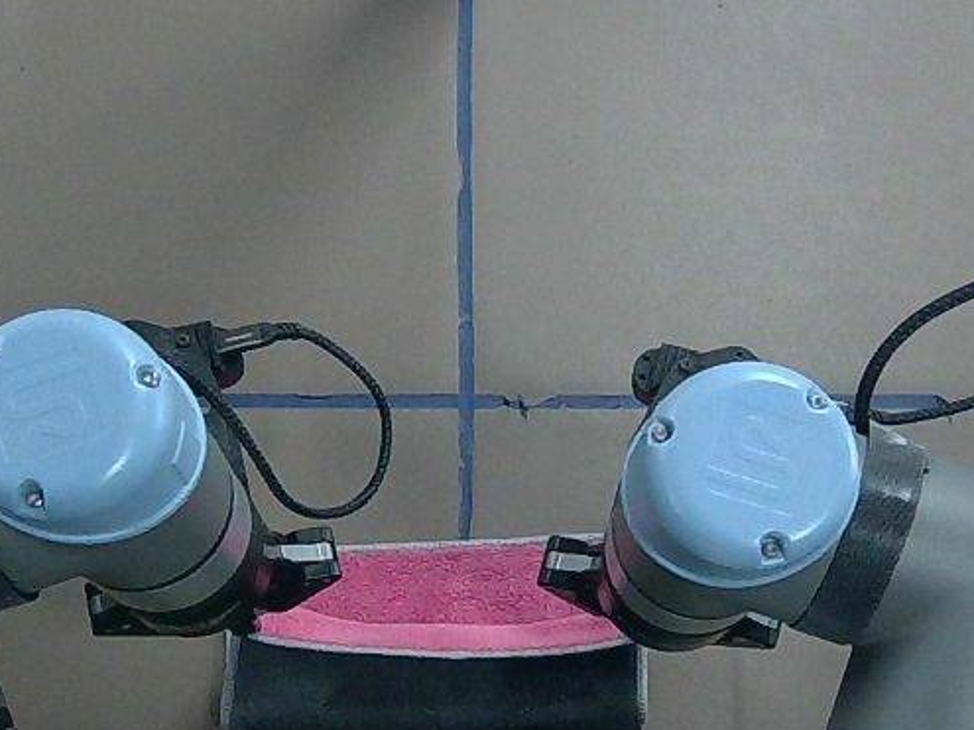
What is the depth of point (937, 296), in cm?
93.2
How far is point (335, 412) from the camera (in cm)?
89.3
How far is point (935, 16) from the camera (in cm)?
101.7
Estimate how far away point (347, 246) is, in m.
0.94
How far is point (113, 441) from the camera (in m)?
0.44
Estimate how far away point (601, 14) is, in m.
1.02
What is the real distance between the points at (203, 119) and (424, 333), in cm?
23.7
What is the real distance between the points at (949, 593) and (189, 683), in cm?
49.4
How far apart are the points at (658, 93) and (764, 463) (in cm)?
60.4
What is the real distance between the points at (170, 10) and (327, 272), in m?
0.26
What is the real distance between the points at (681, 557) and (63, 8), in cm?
77.0
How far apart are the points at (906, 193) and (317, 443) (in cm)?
44.4
